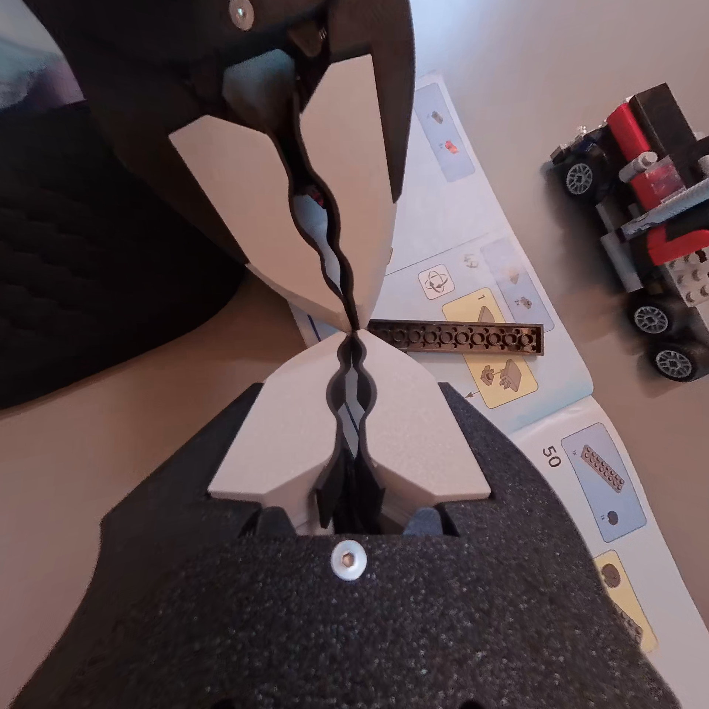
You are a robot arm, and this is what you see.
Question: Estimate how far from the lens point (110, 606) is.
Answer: 0.047 m

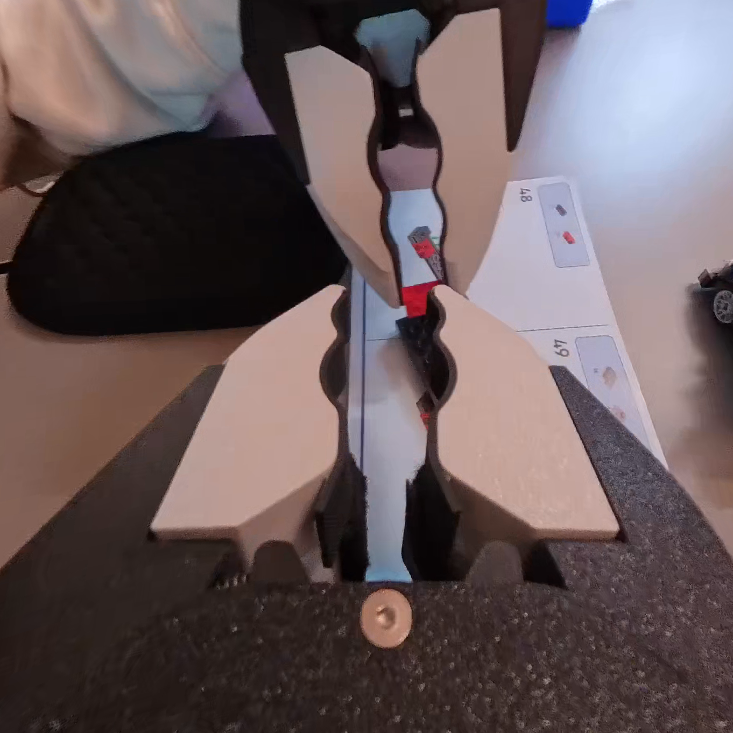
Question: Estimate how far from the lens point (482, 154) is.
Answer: 0.130 m

